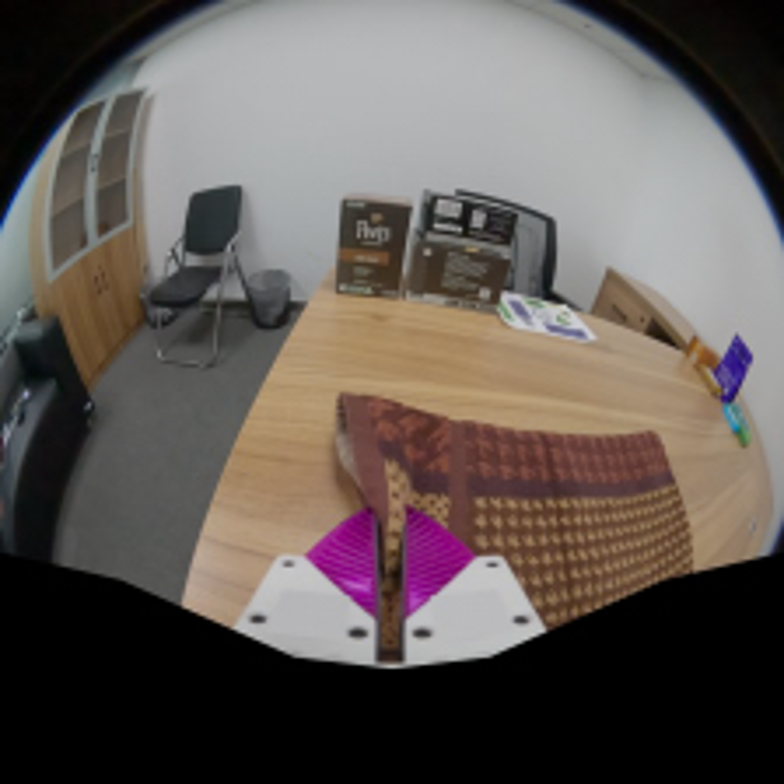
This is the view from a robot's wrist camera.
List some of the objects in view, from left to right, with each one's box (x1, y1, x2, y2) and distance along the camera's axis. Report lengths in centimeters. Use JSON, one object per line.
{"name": "black office chair", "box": [147, 186, 242, 368], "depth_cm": 119.5}
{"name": "gray trash bin", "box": [245, 270, 290, 329], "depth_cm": 158.0}
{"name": "black cardboard box", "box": [336, 192, 413, 298], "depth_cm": 36.7}
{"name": "dark brown box", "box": [406, 238, 511, 312], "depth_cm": 41.1}
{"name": "black cardboard box", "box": [420, 192, 518, 245], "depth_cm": 35.7}
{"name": "black office chair", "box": [455, 189, 581, 312], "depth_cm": 87.0}

